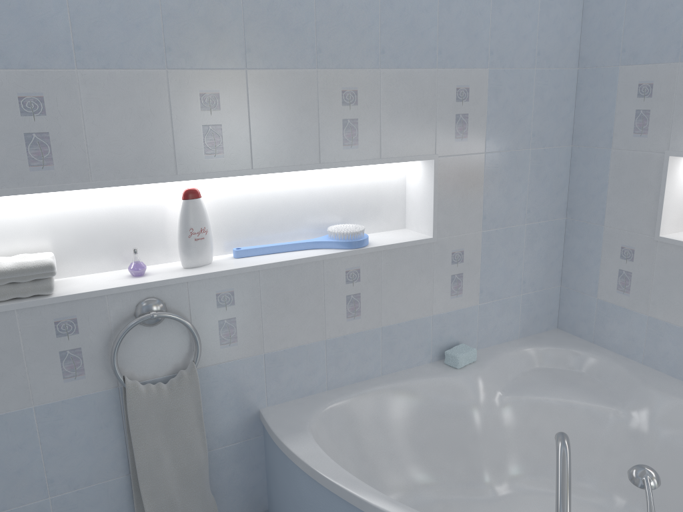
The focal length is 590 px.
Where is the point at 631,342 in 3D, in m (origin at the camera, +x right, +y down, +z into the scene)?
(1.25, 0.37, 2.54)

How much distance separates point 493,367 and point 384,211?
2.70 ft

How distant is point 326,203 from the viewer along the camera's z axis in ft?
7.78

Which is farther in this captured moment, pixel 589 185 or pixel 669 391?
pixel 589 185

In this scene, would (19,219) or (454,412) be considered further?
(454,412)

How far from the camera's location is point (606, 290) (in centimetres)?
262

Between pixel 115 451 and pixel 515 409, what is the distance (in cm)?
155

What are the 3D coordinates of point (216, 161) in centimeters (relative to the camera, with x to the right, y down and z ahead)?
(-41, -31, 193)

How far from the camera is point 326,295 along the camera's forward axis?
224 cm

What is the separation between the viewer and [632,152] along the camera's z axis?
241cm

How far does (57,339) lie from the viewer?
71.9 inches

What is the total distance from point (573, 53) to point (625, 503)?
1836 millimetres

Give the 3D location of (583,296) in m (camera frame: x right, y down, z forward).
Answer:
(1.12, 0.19, 2.73)

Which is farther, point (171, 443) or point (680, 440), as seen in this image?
point (680, 440)

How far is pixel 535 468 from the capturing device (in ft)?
7.90

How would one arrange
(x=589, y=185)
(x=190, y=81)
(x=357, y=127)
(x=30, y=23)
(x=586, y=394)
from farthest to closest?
(x=589, y=185)
(x=586, y=394)
(x=357, y=127)
(x=190, y=81)
(x=30, y=23)

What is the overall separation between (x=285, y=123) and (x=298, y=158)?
0.13 m

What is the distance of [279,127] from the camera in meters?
2.01

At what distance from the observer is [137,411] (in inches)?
75.8

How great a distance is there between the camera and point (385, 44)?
83.6 inches

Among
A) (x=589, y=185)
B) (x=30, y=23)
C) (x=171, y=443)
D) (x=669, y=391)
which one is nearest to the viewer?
(x=30, y=23)

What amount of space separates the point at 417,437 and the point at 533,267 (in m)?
0.96

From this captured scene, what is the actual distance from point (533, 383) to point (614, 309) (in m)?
0.49
